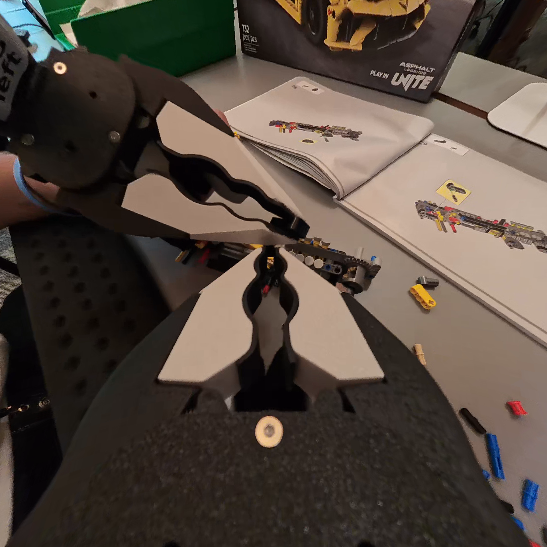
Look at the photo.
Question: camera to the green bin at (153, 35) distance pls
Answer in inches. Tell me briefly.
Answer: In camera coordinates, the green bin at (153, 35) has a depth of 14.9 inches.

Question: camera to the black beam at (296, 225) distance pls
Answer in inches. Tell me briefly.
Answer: In camera coordinates, the black beam at (296, 225) has a depth of 5.2 inches.

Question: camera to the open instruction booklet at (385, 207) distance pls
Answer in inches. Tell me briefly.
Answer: In camera coordinates, the open instruction booklet at (385, 207) has a depth of 10.2 inches.

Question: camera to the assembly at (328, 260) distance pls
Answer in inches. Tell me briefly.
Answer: In camera coordinates, the assembly at (328, 260) has a depth of 8.0 inches.

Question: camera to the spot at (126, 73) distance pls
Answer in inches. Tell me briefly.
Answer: In camera coordinates, the spot at (126, 73) has a depth of 4.8 inches.

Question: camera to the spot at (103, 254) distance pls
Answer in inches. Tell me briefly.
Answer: In camera coordinates, the spot at (103, 254) has a depth of 8.9 inches.

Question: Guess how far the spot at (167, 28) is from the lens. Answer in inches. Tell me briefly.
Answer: The spot at (167, 28) sits 15.0 inches from the camera.

